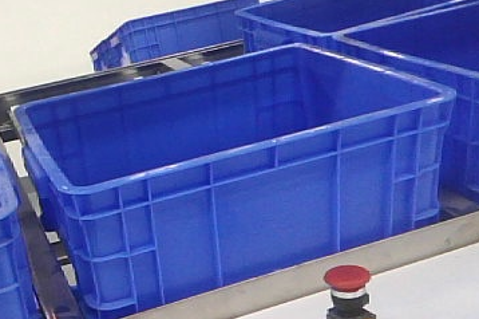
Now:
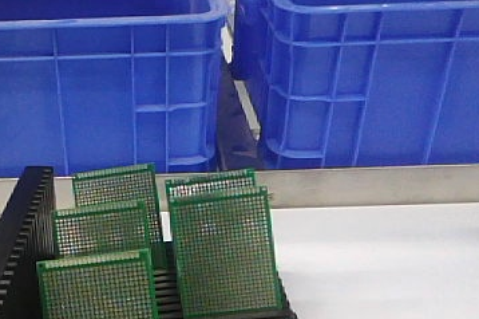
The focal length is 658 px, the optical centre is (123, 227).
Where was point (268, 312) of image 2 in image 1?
out of view
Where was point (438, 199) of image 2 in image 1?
[240, 312]
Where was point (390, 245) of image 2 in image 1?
out of view
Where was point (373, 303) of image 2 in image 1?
out of view
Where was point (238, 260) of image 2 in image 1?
out of view
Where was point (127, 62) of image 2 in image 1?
out of view
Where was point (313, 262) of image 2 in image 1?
out of view
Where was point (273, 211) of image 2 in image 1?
out of view
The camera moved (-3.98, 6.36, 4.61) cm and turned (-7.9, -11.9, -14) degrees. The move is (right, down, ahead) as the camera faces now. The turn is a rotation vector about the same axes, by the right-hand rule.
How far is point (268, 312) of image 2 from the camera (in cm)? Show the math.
In image 1: out of view, so can't triangulate
Estimated depth ~ 38.4 cm
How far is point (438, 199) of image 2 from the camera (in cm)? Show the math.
In image 1: (240, 312)
Lens distortion: small
With the camera's turn undone = (240, 312) rotated by (7.9, 11.9, 14) degrees = (370, 268)
Parallax in y = 268 - 199 = 69 px
Pixels from centre = 268 - 227 = 41 px
Depth = (focal length * move down - pixels from centre * move ahead) / parallax = (658 * 6.36 - 41 * 4.61) / 69 = (4184.88 - 189.01) / 69 = 3995.87 / 69 = 57.9 cm
